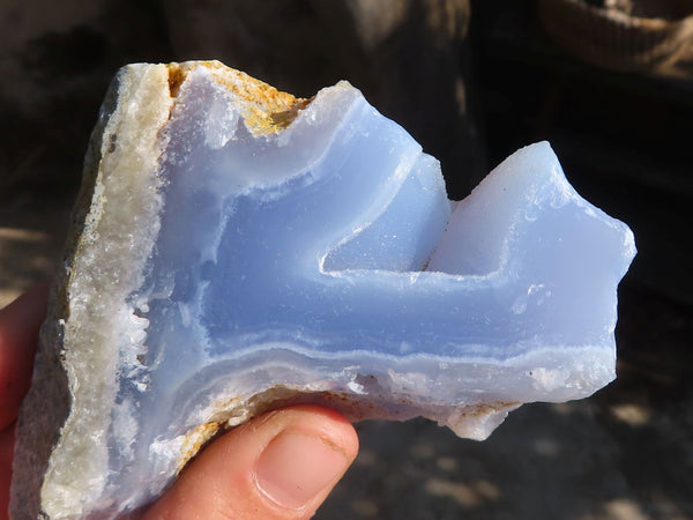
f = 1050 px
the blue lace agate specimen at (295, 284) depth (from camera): 180 mm
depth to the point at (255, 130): 181 mm
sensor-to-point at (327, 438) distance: 196 mm
